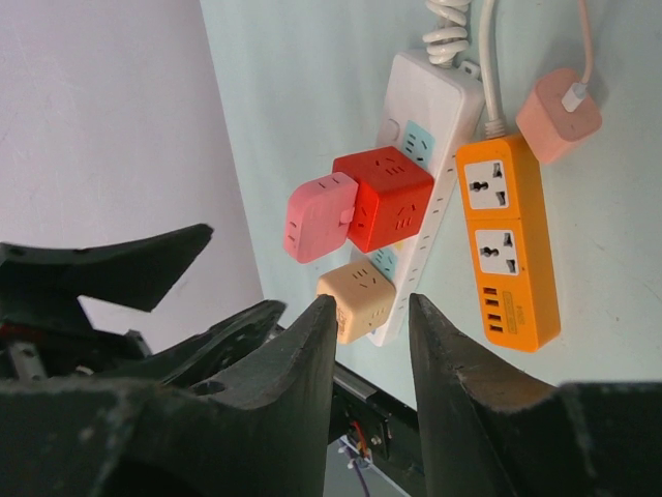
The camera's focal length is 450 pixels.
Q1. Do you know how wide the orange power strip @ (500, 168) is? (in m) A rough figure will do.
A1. Looks like 0.06 metres.

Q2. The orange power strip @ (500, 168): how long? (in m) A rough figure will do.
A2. 0.16 metres end to end.

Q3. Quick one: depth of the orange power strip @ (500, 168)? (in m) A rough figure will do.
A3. 0.30 metres from the camera.

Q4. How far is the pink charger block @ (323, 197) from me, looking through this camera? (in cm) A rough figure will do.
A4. Approximately 31 centimetres.

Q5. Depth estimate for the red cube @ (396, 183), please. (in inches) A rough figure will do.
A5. I'd say 13 inches.

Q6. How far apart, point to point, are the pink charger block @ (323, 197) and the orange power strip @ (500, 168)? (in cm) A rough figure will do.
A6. approx 12 centimetres

